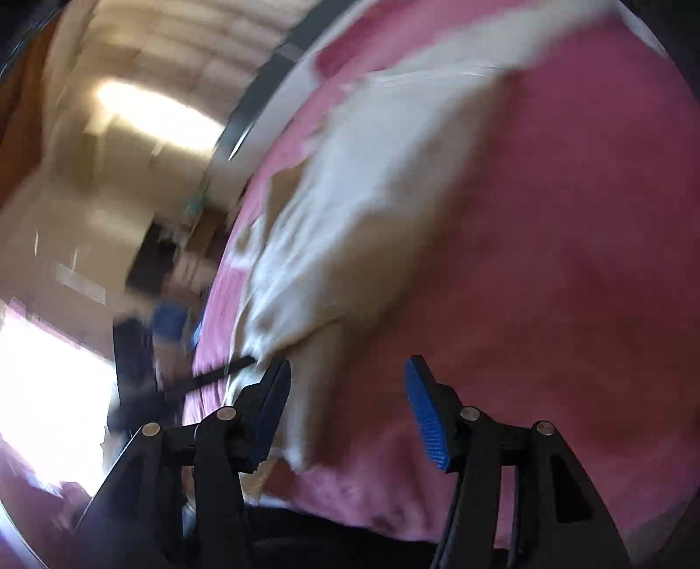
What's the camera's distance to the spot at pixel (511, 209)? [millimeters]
160
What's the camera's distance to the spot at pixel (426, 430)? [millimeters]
85
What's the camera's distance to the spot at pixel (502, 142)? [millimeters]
178
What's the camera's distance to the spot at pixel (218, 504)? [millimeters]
42
